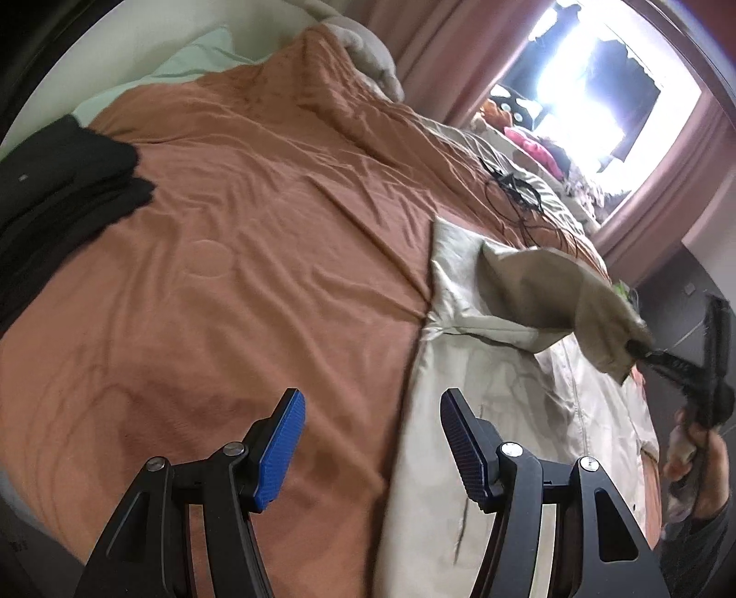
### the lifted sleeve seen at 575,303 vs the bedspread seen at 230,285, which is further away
The lifted sleeve

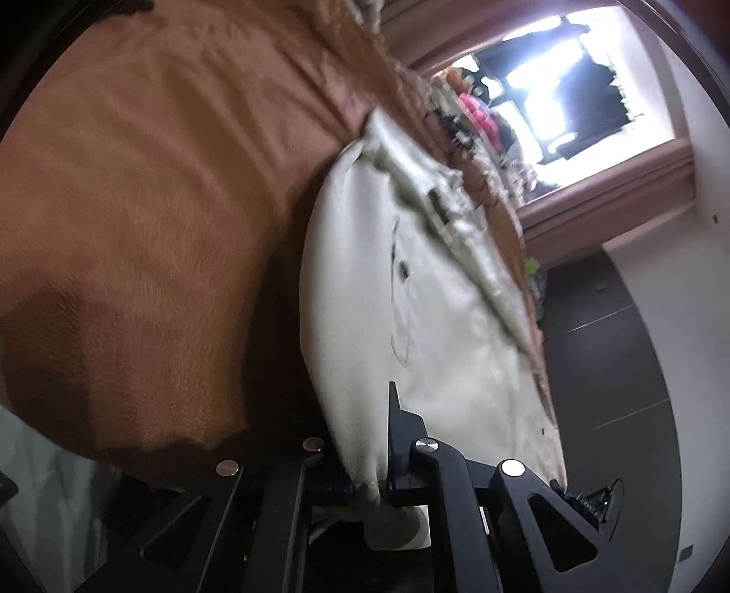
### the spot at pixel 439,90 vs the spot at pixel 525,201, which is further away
The spot at pixel 525,201

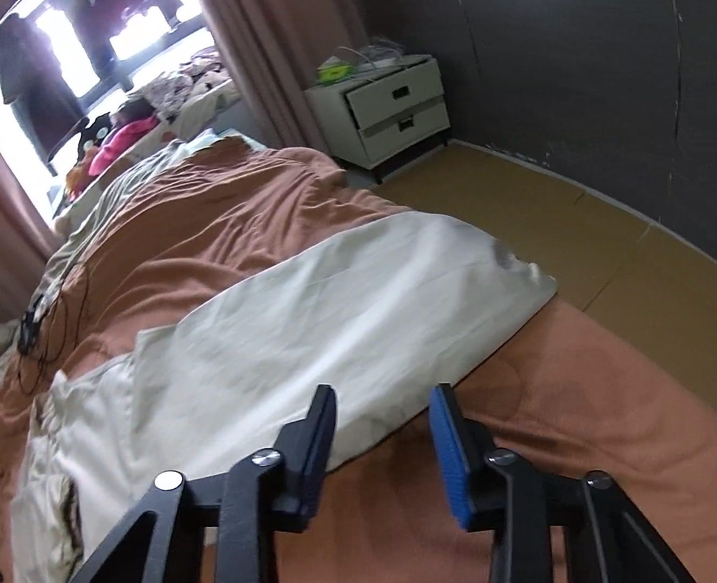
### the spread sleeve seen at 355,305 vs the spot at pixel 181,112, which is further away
The spot at pixel 181,112

